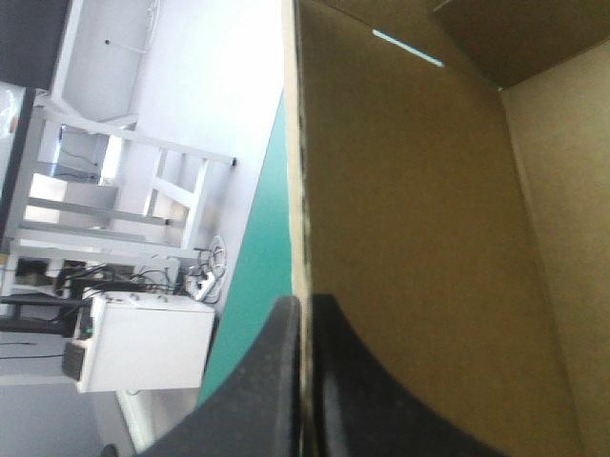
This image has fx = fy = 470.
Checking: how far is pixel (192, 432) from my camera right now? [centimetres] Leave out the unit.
6.4
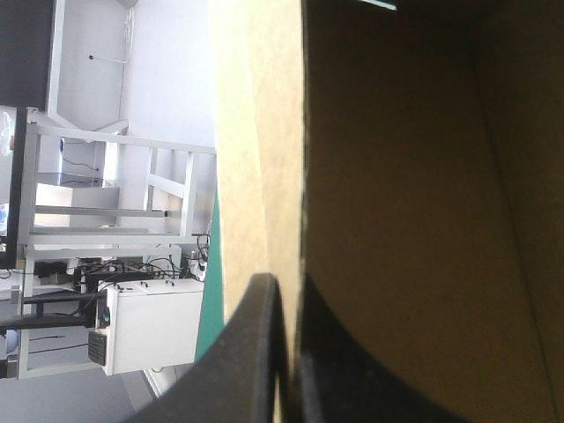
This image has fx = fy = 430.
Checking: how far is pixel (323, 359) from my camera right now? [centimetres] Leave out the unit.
7.5
